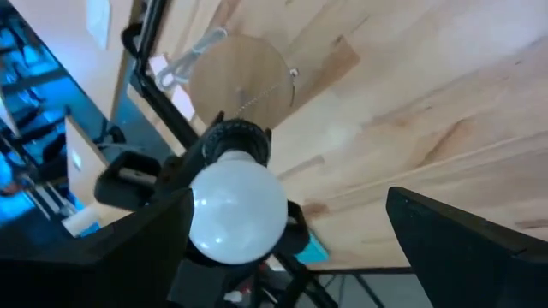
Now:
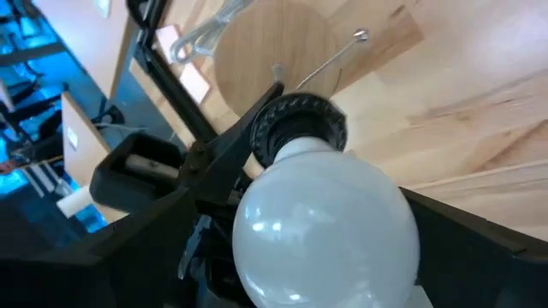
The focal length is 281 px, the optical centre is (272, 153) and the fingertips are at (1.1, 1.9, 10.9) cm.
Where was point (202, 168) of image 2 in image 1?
[172, 175]
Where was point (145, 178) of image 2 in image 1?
[134, 184]
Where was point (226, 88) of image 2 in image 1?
[200, 109]
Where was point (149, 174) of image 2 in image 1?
[135, 181]
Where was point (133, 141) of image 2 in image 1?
[124, 157]
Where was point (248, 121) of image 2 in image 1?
[202, 140]
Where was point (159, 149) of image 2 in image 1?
[145, 163]
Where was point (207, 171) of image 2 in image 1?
[176, 177]
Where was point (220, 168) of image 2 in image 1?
[184, 173]
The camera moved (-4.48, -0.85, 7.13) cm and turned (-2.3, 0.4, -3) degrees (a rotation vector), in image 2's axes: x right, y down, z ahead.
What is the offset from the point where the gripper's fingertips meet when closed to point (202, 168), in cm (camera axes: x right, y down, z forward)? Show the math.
Same point in image 1: (172, 175)
Lens distortion: small
With the camera's turn undone = (172, 175) rotated by (2.3, -0.4, 3) degrees = (169, 158)
Parallax in x = 169 − 202 = -33 px
Pixels from centre = 169 − 272 = -103 px
Depth = (focal length × move right − pixels from centre × move ahead) ÷ parallax = (281 × (-4.48) − (-103) × 7.13) ÷ (-33) = (-1258.88 − (-734.39)) ÷ (-33) = -524.49 ÷ (-33) = 15.9 cm
Right of the camera = (x − centre x) × depth ÷ focal length = (202 − 272) × 15.9 ÷ 281 = -4.0 cm
Down from the camera = (y − centre y) × depth ÷ focal length = (168 − 153) × 15.9 ÷ 281 = 0.8 cm
Offset = (right, down, depth) − fingertips = (-4.0, 0.8, 15.9) − (1.1, 1.9, 10.9) = (-5.1, -1.1, 5.0) cm
Between the fingers? no
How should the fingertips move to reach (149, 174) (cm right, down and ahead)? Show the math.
Same point in image 1: (135, 181)
Lens distortion: small
With the camera's turn undone = (135, 181) rotated by (2.3, -0.4, 3) degrees = (132, 162)
Parallax in x = 132 − 149 = -17 px
Pixels from centre = 132 − 272 = -140 px
Depth = (focal length × move right − pixels from centre × move ahead) ÷ parallax = (281 × (-4.48) − (-140) × 7.13) ÷ (-17) = (-1258.88 − (-998.2)) ÷ (-17) = -260.68 ÷ (-17) = 15.3 cm
Right of the camera = (x − centre x) × depth ÷ focal length = (149 − 272) × 15.3 ÷ 281 = -6.7 cm
Down from the camera = (y − centre y) × depth ÷ focal length = (174 − 153) × 15.3 ÷ 281 = 1.1 cm
Offset = (right, down, depth) − fingertips = (-6.7, 1.1, 15.3) − (1.1, 1.9, 10.9) = (-7.8, -0.8, 4.4) cm
Between the fingers? no
